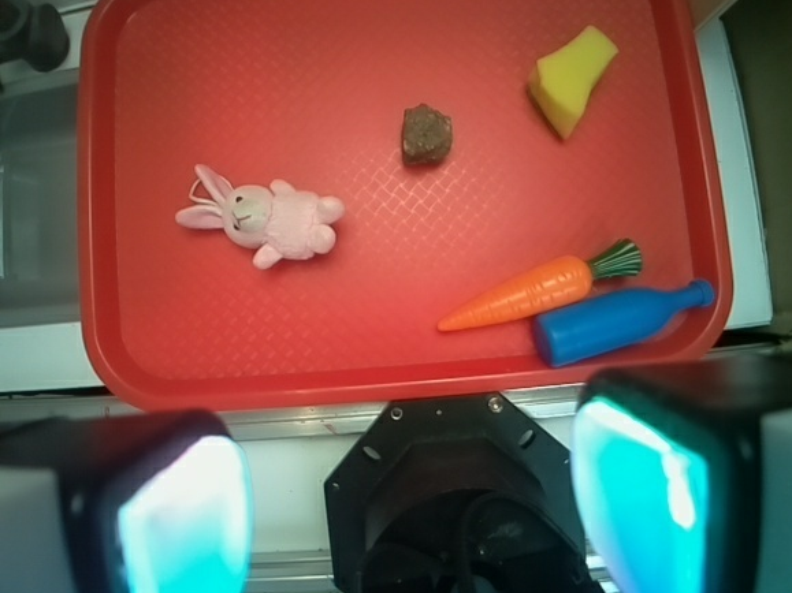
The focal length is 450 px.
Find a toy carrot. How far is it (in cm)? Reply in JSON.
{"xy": [525, 294], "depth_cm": 27.4}
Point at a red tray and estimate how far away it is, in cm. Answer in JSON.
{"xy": [383, 381], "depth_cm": 27.3}
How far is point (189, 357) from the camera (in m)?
0.286
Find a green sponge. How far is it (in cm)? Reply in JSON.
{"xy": [573, 78], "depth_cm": 28.4}
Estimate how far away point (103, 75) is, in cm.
29.1
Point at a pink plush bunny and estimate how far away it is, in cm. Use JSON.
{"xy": [267, 215], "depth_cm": 27.3}
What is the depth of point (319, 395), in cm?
27.0
